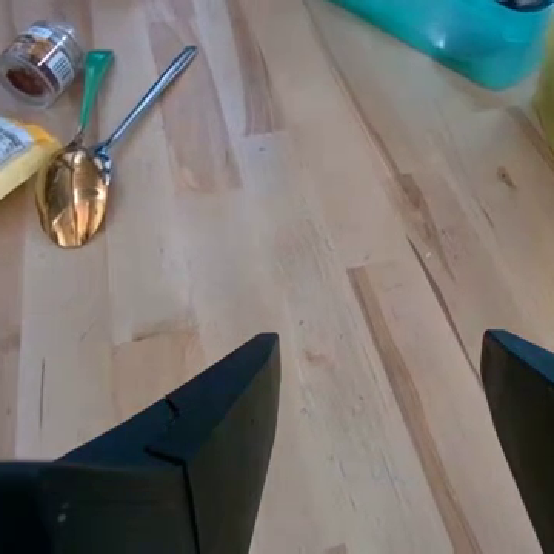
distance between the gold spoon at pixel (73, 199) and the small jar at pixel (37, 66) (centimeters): 12
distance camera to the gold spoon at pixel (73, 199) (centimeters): 30
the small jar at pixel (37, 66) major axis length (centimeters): 6
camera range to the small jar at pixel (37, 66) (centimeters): 34
